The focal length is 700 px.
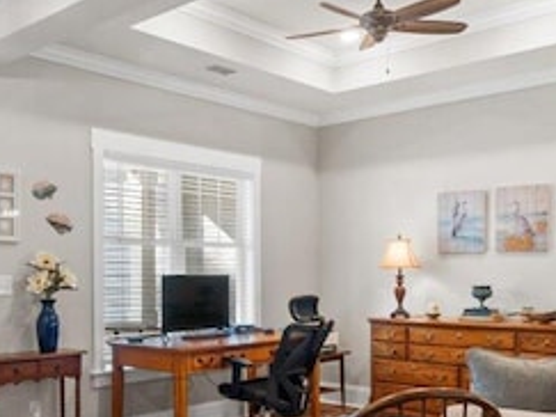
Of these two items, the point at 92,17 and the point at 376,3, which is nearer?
the point at 92,17

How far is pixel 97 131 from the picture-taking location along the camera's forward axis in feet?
16.8

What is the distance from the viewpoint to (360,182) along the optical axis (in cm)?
678

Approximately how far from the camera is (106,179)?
5202mm

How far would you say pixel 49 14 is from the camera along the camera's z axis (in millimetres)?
3592

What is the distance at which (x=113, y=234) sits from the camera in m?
5.25

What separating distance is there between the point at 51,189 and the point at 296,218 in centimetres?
270

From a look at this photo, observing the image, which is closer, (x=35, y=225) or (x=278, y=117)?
(x=35, y=225)

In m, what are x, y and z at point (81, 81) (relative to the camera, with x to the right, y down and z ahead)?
(-1.43, -0.90, 5.07)

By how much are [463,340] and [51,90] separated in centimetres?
353

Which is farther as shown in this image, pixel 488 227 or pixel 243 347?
pixel 488 227

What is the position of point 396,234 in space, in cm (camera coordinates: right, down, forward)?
(106, 26, 647)

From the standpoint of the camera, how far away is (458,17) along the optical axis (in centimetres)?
524

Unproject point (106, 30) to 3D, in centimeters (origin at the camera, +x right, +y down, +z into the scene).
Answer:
(-111, -113, 456)

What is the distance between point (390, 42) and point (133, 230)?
2.49m

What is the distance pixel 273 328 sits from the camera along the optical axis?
6.43 metres

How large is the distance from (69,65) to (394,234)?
10.5 ft

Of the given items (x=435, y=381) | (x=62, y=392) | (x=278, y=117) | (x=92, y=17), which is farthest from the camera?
(x=278, y=117)

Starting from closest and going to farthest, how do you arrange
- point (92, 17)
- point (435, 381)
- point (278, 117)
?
1. point (92, 17)
2. point (435, 381)
3. point (278, 117)

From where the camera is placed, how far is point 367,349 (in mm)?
6580

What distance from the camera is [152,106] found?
555cm

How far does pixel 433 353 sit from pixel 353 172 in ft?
6.65

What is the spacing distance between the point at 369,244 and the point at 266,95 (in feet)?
5.53
